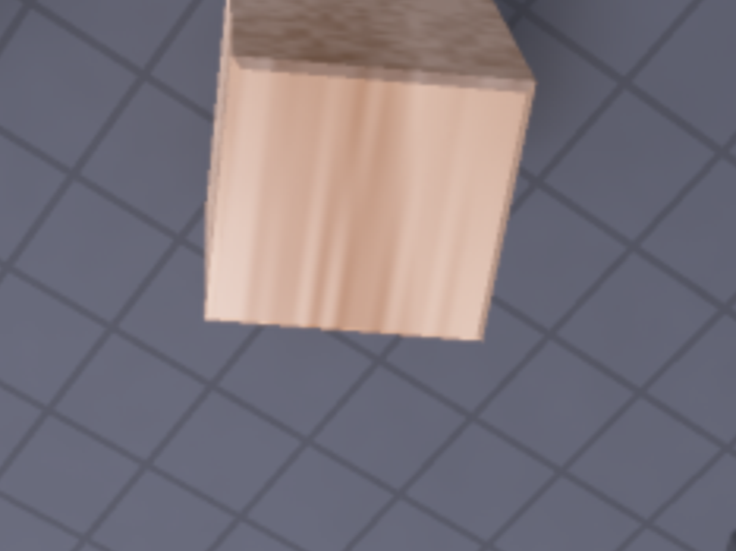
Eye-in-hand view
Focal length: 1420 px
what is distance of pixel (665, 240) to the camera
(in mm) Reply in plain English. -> Roughly 231mm from the viewpoint.
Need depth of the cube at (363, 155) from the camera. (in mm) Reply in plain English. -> Estimated at 178mm.
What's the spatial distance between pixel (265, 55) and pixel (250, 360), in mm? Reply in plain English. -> roughly 75mm
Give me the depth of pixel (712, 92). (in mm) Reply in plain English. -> 219mm, roughly.
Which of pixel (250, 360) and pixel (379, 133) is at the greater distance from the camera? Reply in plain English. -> Farther: pixel (250, 360)
